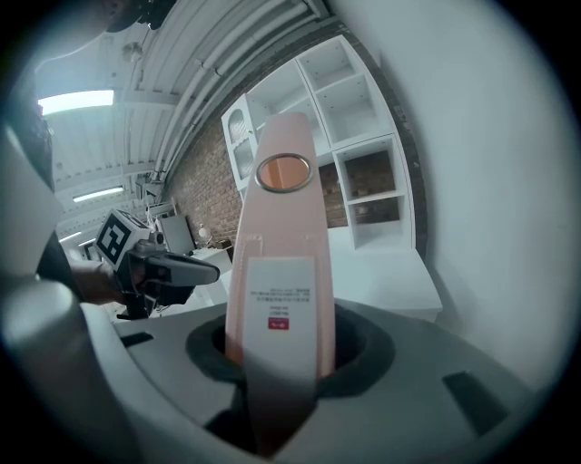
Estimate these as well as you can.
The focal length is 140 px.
[request] distance from camera to the spot at (326, 189), in mm? Answer in a sentence.
[reply] I'd say 941 millimetres.
[request] how far apart the spot at (326, 189) and the spot at (350, 260)
Use mm. Tell me briefly.
[reply] Approximately 560 millimetres.
[request] How far does the spot at (330, 124) lie from the point of view of this shot, in mm? Tell me briefly.
[reply] Roughly 620 millimetres.
[request] How far away does the spot at (350, 260) sit from the point where this was shot, in mm? Tell me briefly.
[reply] Roughly 579 millimetres.
[request] Which sits further from the lens, the spot at (398, 198) or the spot at (366, 159)? Answer in a sentence.
[reply] The spot at (366, 159) is deeper.
[request] Who's closer to the camera, the spot at (380, 159) or the spot at (349, 263)? Answer in a sentence.
[reply] The spot at (349, 263) is nearer the lens.
[request] How far apart, point to point, are the spot at (349, 263) and the spot at (380, 159), in mm? Tell me briefly.
[reply] 664 millimetres
